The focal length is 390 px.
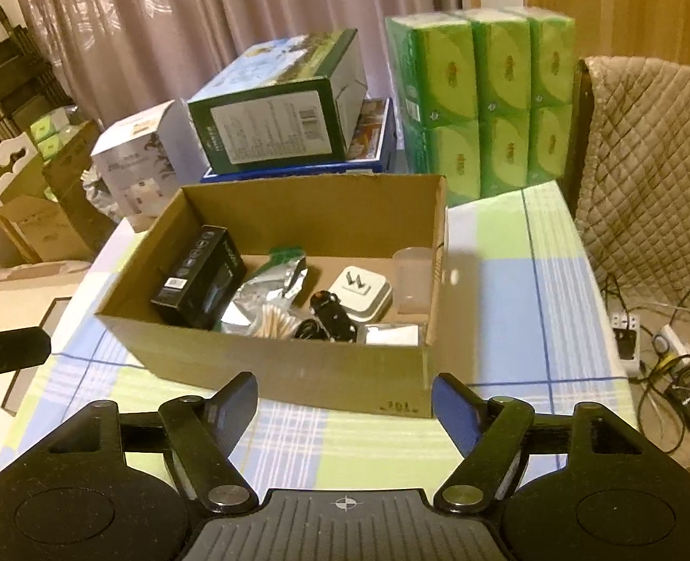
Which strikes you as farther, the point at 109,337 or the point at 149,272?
the point at 109,337

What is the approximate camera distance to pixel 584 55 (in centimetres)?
47.0

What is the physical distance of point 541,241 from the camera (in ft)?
1.55

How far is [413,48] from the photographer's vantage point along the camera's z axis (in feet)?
1.28

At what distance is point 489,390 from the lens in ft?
1.18

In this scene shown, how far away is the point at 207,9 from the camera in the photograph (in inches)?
44.84

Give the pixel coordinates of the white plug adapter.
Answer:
(361,292)

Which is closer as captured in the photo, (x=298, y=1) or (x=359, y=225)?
(x=359, y=225)

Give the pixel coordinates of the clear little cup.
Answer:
[409,284]

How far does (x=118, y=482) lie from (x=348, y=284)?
0.39m

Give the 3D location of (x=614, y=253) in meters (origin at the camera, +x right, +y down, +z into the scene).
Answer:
(0.528, -0.054, 0.656)

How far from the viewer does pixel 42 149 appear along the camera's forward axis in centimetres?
114.5

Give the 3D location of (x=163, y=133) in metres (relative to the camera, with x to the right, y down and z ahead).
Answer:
(-0.280, -0.227, 0.542)

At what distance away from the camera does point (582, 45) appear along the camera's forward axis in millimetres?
460

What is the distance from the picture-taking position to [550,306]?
0.41 metres

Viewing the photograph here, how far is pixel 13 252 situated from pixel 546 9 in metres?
1.82

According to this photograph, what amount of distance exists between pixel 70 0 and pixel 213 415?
6.378 feet

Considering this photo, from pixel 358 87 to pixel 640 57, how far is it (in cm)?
48.0

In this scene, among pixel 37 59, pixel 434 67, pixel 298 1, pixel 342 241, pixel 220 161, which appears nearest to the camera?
pixel 434 67

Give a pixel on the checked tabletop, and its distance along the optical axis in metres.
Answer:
(522,290), 0.430 metres
